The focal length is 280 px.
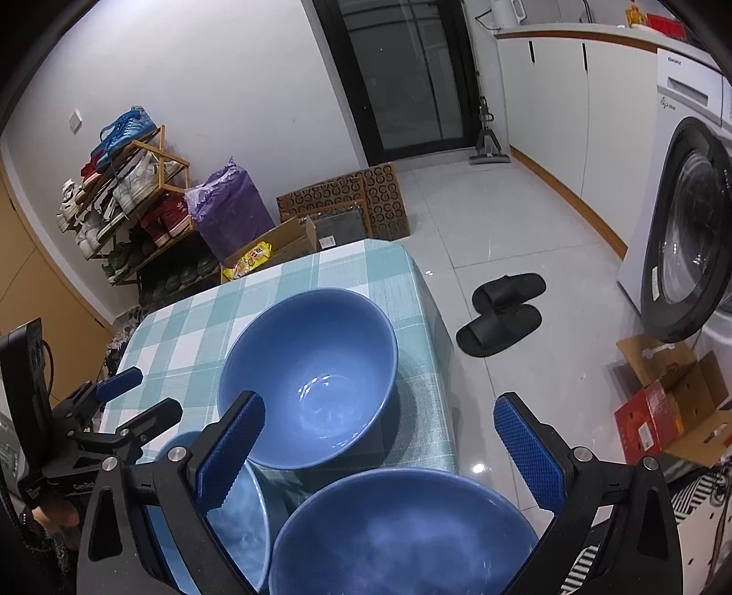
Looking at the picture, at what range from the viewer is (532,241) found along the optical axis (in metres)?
0.982

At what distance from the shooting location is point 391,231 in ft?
3.679

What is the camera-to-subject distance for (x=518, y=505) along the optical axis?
18.86 inches

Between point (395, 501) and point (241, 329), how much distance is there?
0.340m

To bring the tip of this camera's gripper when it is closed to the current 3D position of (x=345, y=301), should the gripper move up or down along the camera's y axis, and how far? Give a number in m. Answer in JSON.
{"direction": "up", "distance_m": 0.050}

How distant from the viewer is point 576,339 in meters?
0.688

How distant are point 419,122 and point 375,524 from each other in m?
1.842

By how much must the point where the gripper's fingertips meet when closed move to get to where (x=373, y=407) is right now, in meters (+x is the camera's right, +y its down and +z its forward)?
(-0.007, 0.049, 0.129)

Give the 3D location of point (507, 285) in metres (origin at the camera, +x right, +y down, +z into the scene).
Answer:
(0.397, -0.097, 0.804)

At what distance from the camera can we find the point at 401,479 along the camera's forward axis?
0.151m

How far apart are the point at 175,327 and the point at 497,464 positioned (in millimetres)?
771

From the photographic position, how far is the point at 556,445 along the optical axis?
68 mm

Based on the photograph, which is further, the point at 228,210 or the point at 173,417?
the point at 228,210

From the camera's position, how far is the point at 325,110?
804 millimetres

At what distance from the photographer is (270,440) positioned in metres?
0.223

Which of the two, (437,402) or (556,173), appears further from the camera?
(556,173)

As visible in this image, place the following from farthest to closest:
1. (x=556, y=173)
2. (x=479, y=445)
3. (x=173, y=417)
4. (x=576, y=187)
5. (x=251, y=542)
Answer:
(x=556, y=173)
(x=576, y=187)
(x=479, y=445)
(x=251, y=542)
(x=173, y=417)

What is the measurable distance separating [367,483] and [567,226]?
128.0 cm

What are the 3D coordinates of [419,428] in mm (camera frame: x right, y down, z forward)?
(38, 104, 245)

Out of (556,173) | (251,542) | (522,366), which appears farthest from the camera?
(556,173)

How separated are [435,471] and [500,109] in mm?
1907

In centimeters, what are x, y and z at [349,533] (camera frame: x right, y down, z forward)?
(-2.2, 16.3, 16.3)

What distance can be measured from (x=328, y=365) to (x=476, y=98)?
5.747ft

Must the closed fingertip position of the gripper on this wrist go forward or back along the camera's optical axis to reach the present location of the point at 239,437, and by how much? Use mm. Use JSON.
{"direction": "back", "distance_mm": 43}

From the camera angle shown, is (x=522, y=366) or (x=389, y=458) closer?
(x=389, y=458)

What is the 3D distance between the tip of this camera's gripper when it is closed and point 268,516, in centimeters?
13.5

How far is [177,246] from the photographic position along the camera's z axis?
1.034m
